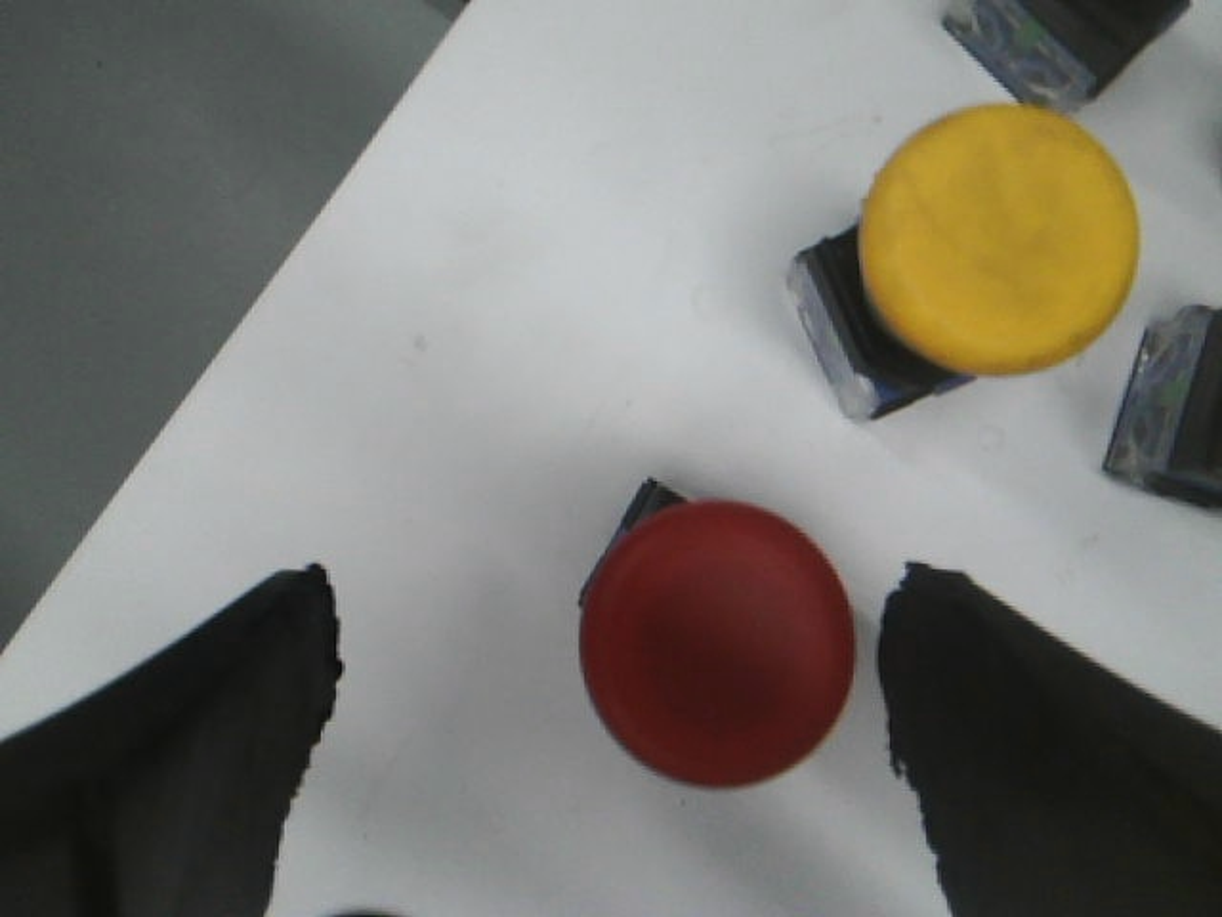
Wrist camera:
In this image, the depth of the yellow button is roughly 5.2 inches.
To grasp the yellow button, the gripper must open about 1.5 inches.
